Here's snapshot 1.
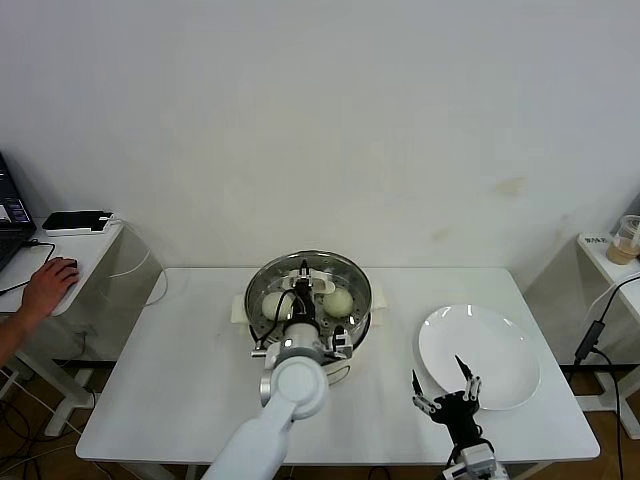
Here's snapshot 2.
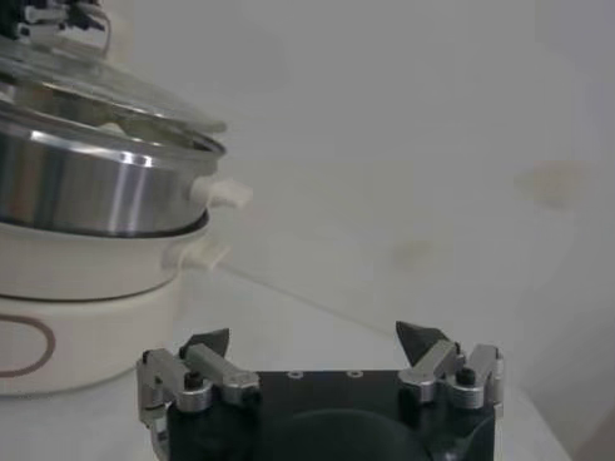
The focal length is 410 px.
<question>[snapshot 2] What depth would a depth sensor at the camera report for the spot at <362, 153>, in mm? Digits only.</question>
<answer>642</answer>
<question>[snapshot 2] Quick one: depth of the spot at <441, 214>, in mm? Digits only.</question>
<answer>642</answer>
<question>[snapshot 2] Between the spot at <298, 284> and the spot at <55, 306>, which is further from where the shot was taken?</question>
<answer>spot at <298, 284></answer>
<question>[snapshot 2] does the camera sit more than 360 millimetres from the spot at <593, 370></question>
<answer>yes</answer>
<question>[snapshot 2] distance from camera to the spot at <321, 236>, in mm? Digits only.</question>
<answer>674</answer>
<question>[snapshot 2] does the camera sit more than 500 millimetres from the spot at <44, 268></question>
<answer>no</answer>
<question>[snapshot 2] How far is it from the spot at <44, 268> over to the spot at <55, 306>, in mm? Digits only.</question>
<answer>33</answer>
